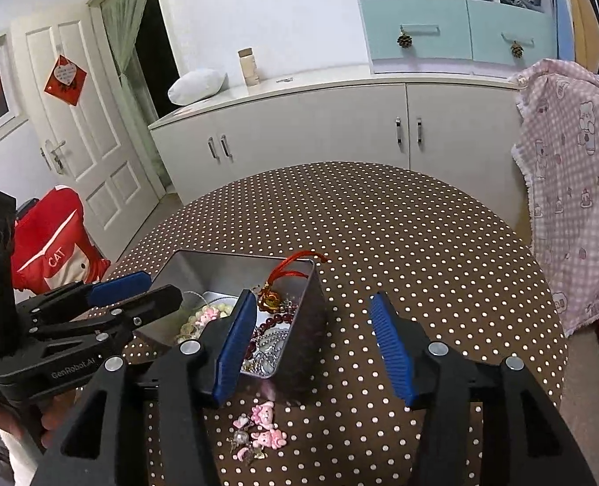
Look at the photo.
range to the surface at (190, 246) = 0.358m
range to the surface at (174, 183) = 1.273m
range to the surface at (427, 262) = 0.247m
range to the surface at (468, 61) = 0.628m
